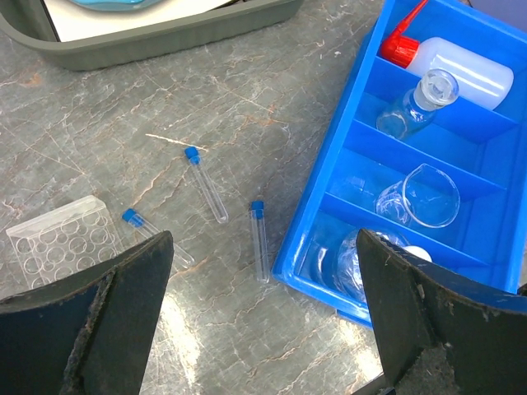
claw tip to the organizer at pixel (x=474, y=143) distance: 371 mm
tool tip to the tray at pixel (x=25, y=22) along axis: 275 mm
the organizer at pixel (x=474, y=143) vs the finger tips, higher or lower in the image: higher
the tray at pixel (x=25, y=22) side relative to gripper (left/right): left
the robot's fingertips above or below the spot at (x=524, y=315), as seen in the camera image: above
